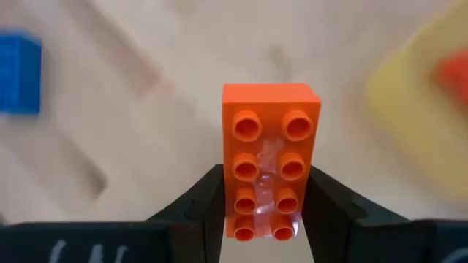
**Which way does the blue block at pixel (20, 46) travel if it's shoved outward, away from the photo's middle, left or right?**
left

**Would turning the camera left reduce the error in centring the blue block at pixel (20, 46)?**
yes

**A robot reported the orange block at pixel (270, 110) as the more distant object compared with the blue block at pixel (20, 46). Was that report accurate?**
no

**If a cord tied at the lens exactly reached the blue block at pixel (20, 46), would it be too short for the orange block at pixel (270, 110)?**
no

